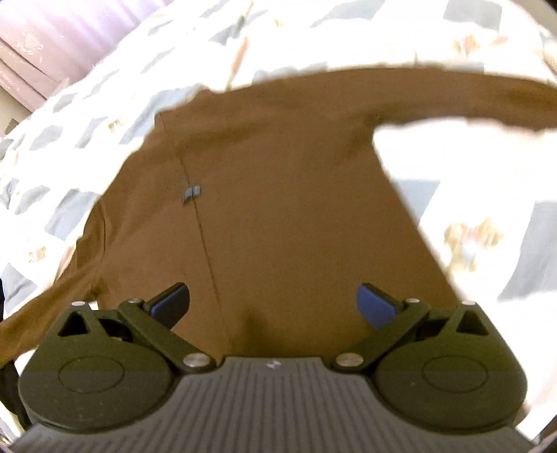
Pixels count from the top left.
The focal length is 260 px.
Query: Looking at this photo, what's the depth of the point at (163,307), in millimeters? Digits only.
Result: 97
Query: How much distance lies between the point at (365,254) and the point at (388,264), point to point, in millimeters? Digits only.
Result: 23
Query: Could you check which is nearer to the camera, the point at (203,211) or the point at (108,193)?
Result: point at (203,211)
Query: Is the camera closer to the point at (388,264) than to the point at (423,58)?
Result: yes
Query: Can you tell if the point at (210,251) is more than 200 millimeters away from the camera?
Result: yes
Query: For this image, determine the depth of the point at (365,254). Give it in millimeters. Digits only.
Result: 224
